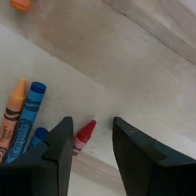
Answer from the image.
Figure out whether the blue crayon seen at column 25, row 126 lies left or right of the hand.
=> left
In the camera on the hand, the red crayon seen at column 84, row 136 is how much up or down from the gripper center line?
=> down 0.8 cm
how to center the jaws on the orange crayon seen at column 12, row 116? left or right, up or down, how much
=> left 5.2 cm and up 0.8 cm
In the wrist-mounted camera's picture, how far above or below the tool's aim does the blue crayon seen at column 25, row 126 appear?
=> up 0.2 cm
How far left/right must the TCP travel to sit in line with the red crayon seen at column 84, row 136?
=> left 0.9 cm
